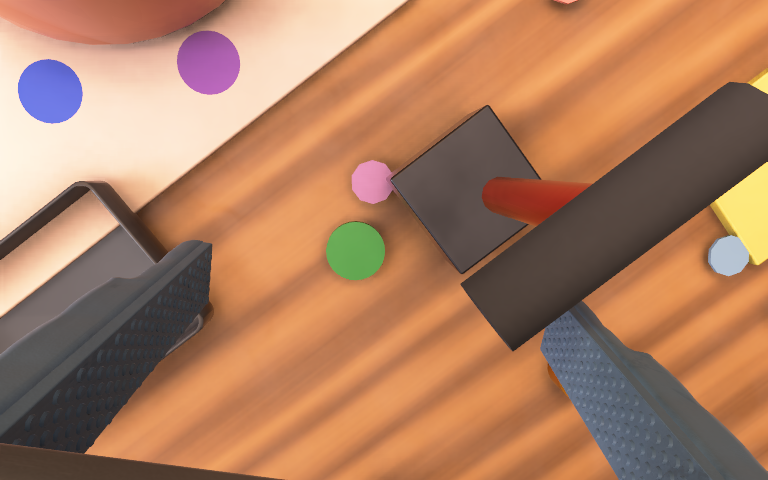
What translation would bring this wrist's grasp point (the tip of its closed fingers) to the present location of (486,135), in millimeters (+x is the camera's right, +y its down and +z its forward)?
(67, -89, 142)

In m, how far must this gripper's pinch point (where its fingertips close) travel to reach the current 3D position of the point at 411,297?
0.217

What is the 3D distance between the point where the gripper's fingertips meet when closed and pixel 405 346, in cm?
22.8

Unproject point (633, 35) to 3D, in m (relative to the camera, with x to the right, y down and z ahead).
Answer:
(0.186, -0.153, 0.406)

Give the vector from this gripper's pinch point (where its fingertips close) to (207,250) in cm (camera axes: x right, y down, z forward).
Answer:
(-6.2, -1.8, -1.2)

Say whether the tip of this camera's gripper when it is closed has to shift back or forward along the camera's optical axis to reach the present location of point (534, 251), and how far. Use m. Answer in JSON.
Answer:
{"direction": "back", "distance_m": 0.050}

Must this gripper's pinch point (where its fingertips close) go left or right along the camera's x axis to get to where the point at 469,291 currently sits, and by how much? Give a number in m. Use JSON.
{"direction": "right", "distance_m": 0.026}

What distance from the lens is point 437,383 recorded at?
1.415 ft

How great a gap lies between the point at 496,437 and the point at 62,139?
39.7 centimetres

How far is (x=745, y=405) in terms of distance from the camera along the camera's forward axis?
44.9 cm

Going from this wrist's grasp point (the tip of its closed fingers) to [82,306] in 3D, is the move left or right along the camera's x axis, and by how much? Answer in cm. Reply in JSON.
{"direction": "left", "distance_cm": 7.4}

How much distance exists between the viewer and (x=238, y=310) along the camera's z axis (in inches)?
16.34

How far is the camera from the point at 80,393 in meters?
0.113

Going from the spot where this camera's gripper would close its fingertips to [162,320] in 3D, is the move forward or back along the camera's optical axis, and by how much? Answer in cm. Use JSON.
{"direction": "back", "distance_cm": 4.8}

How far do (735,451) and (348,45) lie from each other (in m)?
0.343

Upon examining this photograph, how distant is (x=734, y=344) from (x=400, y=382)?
27.3cm

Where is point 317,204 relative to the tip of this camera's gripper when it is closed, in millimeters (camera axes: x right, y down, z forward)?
(-49, -49, 201)

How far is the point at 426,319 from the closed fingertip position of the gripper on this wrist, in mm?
224

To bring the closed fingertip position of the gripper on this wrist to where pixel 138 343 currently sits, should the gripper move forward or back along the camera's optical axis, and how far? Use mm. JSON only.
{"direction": "back", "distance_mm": 65}

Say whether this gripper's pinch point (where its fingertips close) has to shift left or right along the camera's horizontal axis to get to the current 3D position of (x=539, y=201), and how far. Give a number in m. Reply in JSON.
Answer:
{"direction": "right", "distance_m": 0.060}
